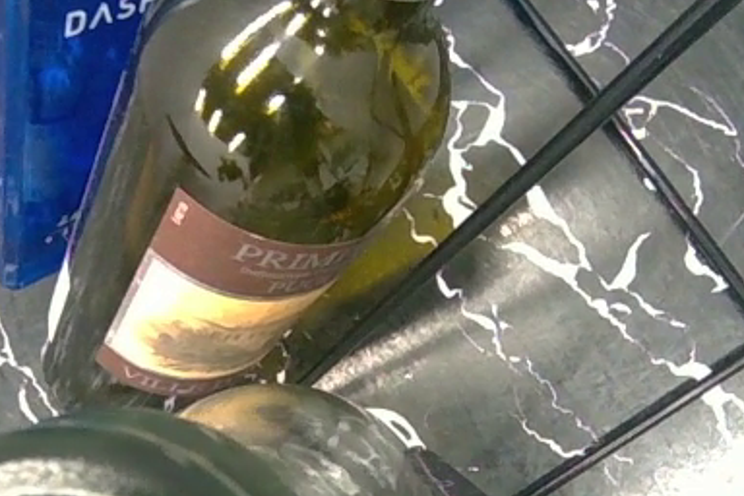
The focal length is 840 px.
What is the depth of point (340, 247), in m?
0.20
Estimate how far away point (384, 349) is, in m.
0.34
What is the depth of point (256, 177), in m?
0.18
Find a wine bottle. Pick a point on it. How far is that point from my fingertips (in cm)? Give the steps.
Where the fingertips would meet: at (226, 459), depth ≈ 14.9 cm
Wine bottle: at (272, 148), depth ≈ 17.4 cm
Forward = object depth − fingertip depth = 17.4 − 14.9 = 2.5 cm
Right of the fingertips ≈ 0.8 cm
Down from the fingertips ≈ -6.1 cm
Distance = √(forward² + right² + down²) = √(2.5² + 0.8² + (-6.1)²) = 6.6 cm
